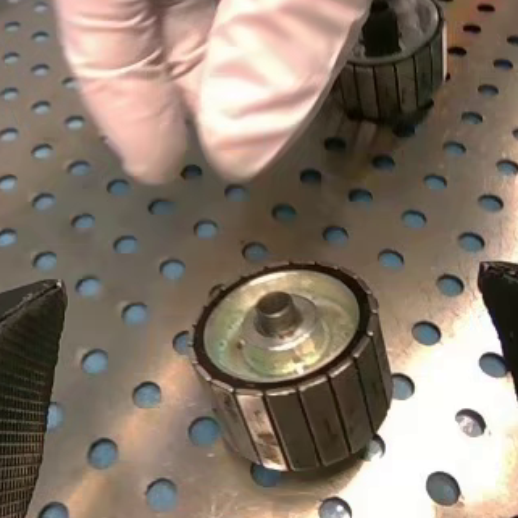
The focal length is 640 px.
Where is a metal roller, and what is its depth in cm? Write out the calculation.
Location: (288, 355)
Edge pixels: (206, 384), (385, 349)
Apparent size = sqrt((385 - 206)^2 + (384 - 349)^2) = 182 px
Physical size ≈ 4.1 cm
Distance from the camera = focal length * physical size / apparent size = 640 * 4.1 / 182 = 14.4 cm
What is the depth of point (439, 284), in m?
0.195
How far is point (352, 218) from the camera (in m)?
0.216
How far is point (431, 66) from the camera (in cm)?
22.8
